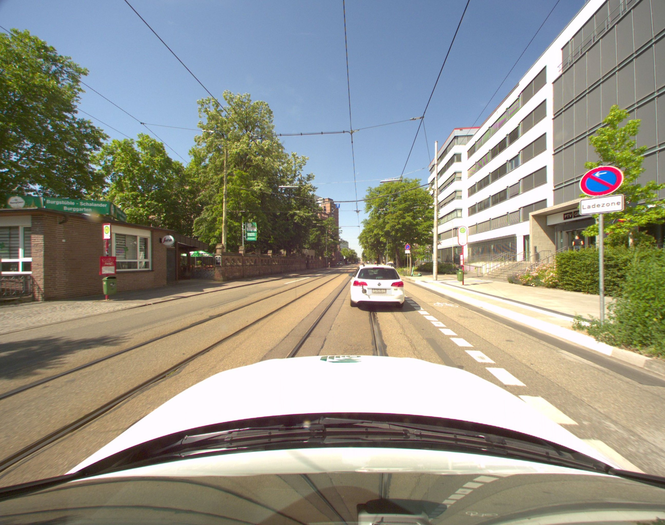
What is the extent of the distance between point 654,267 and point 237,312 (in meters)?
13.2

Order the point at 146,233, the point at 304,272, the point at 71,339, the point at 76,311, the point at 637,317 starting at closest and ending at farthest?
the point at 637,317, the point at 71,339, the point at 76,311, the point at 146,233, the point at 304,272

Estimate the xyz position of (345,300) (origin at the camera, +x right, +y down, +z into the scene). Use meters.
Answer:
(0.32, 1.54, 9.95)

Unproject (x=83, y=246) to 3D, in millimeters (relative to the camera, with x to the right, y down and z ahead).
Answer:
(-10847, -616, 10647)

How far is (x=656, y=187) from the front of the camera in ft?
46.3

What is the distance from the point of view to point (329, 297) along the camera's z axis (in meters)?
10.7

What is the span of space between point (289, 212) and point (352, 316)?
40958mm

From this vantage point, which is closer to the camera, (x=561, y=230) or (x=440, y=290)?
(x=440, y=290)

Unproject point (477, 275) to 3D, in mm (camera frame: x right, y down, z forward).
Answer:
(13728, 1411, 24314)

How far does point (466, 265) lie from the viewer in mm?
31359

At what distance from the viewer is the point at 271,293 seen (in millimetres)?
12322

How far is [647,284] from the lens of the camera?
4.52 metres

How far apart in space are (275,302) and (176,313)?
10.6ft

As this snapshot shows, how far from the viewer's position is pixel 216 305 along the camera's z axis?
878cm

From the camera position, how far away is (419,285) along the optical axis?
1748 cm

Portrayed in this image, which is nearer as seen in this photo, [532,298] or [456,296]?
[532,298]

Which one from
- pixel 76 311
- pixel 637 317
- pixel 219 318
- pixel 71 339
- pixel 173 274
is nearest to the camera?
pixel 637 317

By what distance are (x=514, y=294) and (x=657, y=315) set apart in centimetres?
706

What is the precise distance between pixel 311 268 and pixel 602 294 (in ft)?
160

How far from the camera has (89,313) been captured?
7.83 metres

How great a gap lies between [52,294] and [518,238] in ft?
119

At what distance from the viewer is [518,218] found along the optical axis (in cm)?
2790

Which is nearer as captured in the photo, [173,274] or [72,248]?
[72,248]
